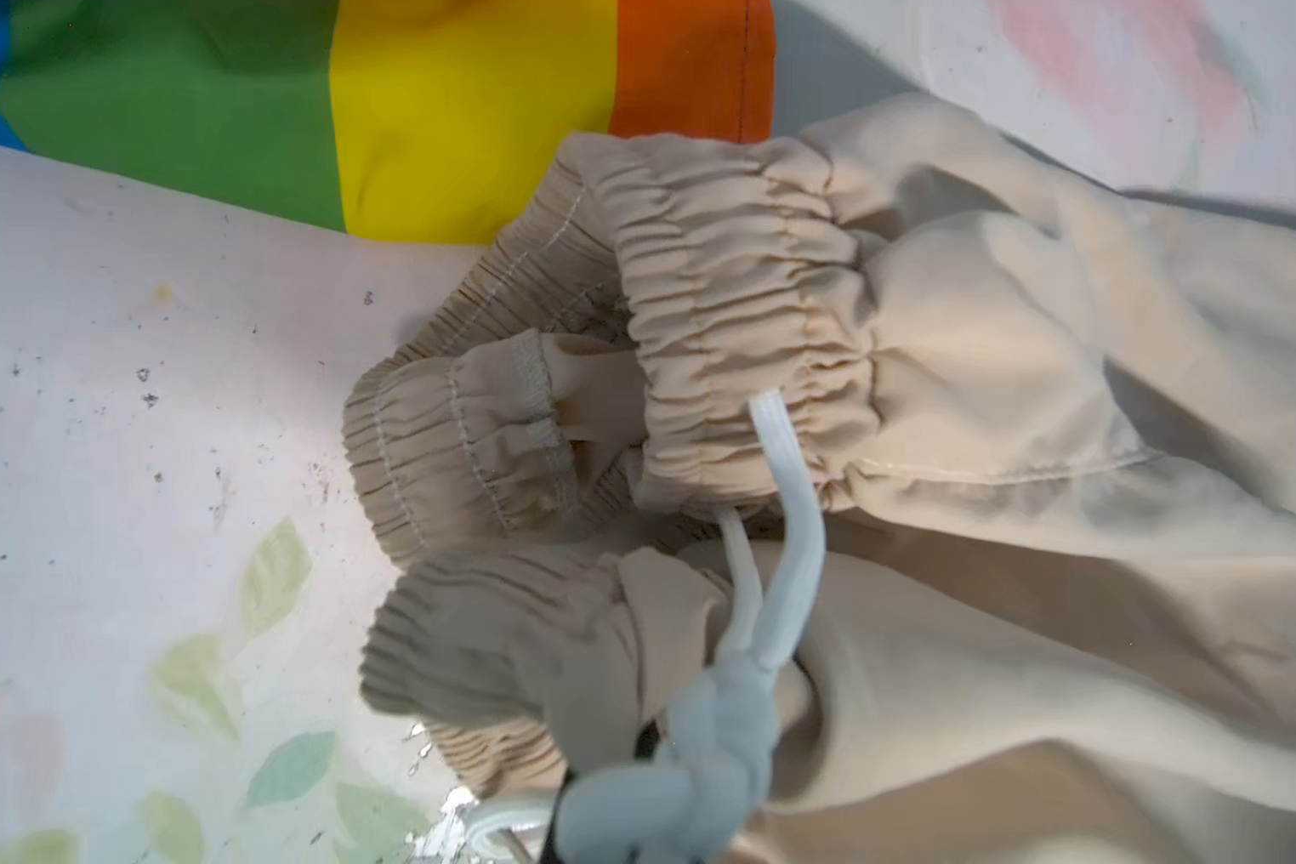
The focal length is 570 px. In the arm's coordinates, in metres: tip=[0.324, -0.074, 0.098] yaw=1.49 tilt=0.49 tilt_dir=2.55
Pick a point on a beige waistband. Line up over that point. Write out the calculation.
Beige waistband: at (746, 304)
Where the gripper would land: (537, 555)
Error right in the picture ≈ 0.030 m
Error up in the picture ≈ 0.066 m
Picture right, in the arm's axes = (cos(yaw), sin(yaw)) = (cos(1.49), sin(1.49)) = (0.081, 0.997)
Picture up, in the arm's axes = (-sin(yaw), cos(yaw)) = (-0.997, 0.081)
Move = error right · picture right + error up · picture up = 0.030 · (0.081, 0.997) + 0.066 · (-0.997, 0.081) = (-0.063, 0.035) m
Goal = tip + move = (0.324, -0.074) + (-0.063, 0.035) = (0.261, -0.039) m
Length of the move = √((-0.063)² + 0.035²) = 0.072 m
Lined up before the move (within 0.02 m)? 0.072 ≥ 0.02, so no
